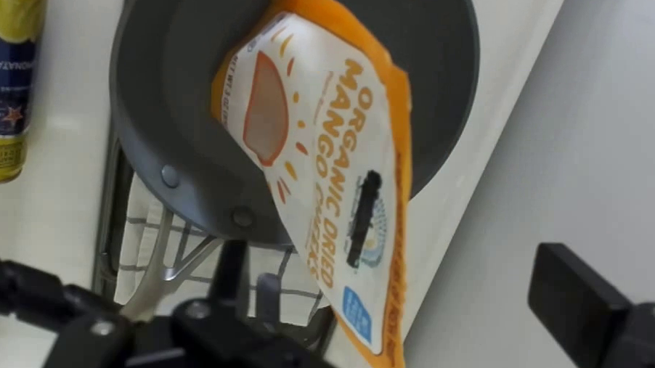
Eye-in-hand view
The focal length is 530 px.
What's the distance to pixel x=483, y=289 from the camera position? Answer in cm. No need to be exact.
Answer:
The camera is 53 cm from pixel x=483, y=289.
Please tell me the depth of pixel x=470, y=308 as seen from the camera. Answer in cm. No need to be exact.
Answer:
Around 54 cm.
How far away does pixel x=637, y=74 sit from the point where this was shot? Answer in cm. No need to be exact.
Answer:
I'd estimate 39 cm.
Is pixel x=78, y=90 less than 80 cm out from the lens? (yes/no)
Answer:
yes
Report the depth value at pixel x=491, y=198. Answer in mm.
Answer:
It's about 516 mm away.
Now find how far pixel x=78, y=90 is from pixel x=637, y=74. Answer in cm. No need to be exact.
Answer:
38 cm or so.
